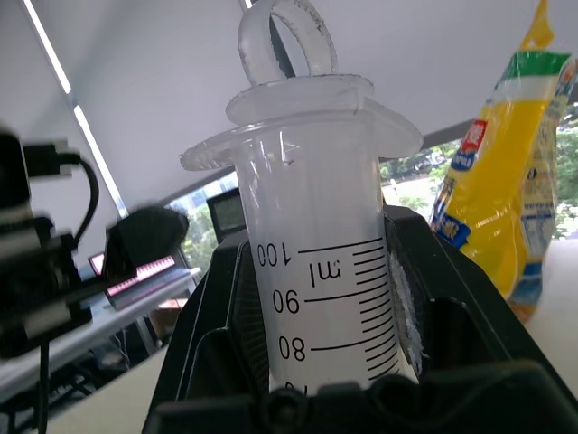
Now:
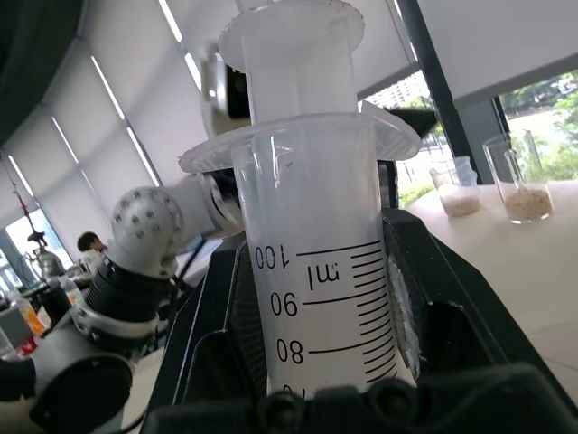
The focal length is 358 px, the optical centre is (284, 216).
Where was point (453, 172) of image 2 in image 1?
hidden
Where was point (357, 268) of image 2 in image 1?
moved
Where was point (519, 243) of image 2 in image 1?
hidden
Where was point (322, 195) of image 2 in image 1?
moved
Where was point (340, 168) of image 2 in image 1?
moved
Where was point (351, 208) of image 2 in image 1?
moved
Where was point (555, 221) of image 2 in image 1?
hidden
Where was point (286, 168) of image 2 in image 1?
moved
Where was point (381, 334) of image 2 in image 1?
on the gripper
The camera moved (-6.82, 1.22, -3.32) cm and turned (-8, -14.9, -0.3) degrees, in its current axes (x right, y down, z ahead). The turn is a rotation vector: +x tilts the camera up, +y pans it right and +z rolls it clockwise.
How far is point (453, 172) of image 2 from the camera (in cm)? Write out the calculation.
Match in image 1: hidden, so can't triangulate
Depth by eye: about 61.6 cm
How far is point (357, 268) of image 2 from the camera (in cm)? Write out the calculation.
Match in image 1: it moved, so can't triangulate
Depth by eye: about 7.8 cm
